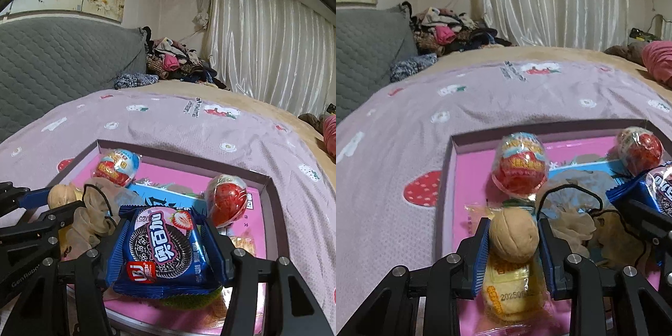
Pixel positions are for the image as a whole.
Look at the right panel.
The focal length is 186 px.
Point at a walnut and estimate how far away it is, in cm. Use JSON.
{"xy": [514, 236], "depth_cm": 9.9}
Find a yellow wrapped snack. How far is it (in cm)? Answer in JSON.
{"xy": [510, 297], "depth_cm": 9.7}
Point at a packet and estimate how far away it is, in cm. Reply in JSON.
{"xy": [669, 193], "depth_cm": 9.6}
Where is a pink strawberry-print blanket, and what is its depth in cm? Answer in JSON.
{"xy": [384, 164], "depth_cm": 22.2}
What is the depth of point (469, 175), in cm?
20.5
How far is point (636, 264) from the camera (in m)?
0.099
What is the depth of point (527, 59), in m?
0.703
